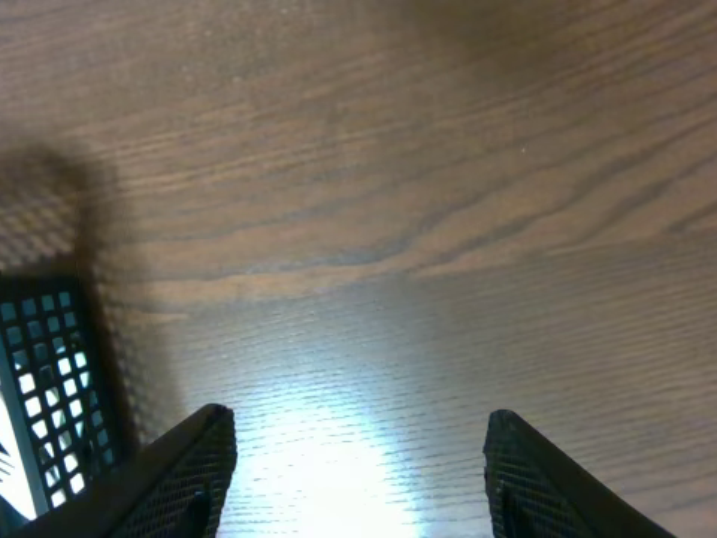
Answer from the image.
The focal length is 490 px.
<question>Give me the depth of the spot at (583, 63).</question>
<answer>Roughly 26.3 cm.</answer>
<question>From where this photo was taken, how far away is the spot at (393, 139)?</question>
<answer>Roughly 27.8 cm.</answer>
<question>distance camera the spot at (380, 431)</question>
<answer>Roughly 29.4 cm.</answer>
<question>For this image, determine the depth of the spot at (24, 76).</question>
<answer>Roughly 30.1 cm.</answer>
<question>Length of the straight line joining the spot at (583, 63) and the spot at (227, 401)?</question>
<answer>Roughly 28.6 cm.</answer>
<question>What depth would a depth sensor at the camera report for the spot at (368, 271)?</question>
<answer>Roughly 28.7 cm.</answer>
